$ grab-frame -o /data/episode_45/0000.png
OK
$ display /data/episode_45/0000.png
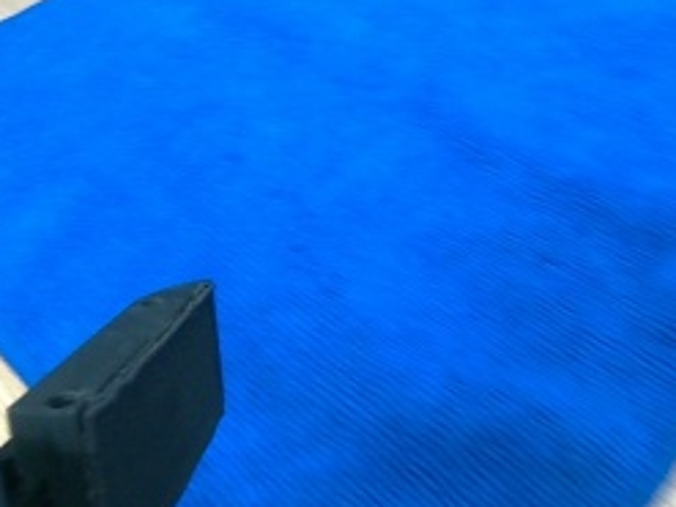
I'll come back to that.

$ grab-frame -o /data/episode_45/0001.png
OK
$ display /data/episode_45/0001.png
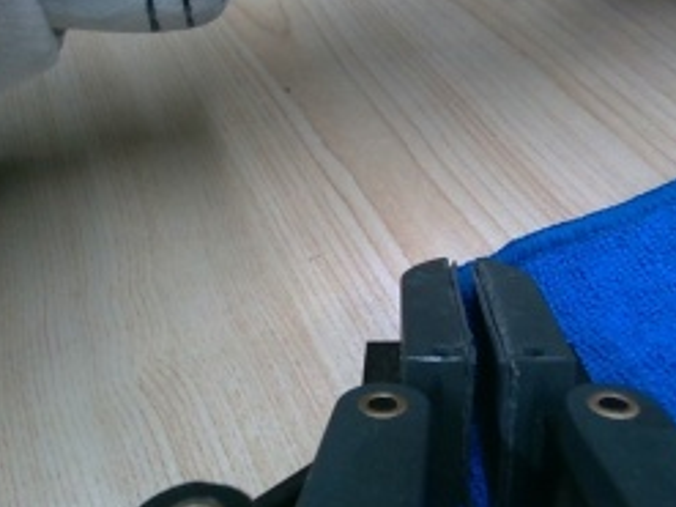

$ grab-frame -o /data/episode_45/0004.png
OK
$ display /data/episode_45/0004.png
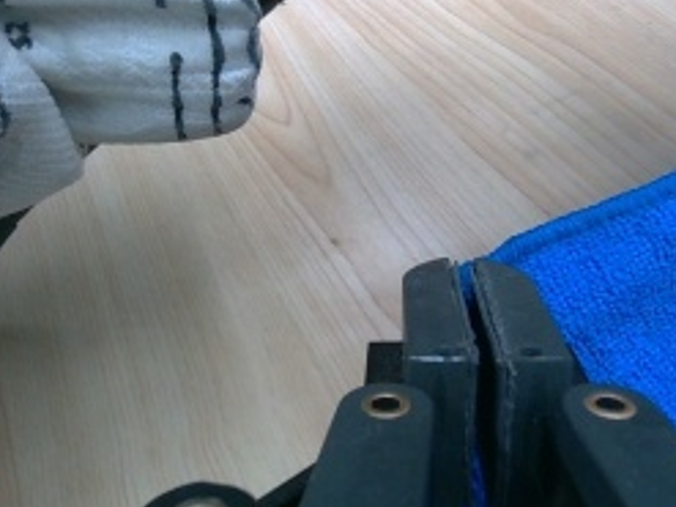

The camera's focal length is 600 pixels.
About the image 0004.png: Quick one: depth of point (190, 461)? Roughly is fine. About 16 centimetres
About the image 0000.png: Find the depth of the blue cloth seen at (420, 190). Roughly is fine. About 19 centimetres
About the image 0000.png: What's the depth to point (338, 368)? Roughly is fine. About 15 centimetres
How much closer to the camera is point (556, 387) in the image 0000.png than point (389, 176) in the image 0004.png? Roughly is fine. 8 centimetres
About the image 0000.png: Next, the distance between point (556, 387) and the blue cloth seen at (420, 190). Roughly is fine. About 8 centimetres
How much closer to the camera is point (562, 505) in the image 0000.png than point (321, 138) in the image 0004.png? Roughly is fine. 11 centimetres
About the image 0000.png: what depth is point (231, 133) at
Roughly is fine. About 21 centimetres
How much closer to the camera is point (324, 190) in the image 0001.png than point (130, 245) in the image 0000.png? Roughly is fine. 3 centimetres
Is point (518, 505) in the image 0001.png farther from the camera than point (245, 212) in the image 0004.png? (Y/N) N
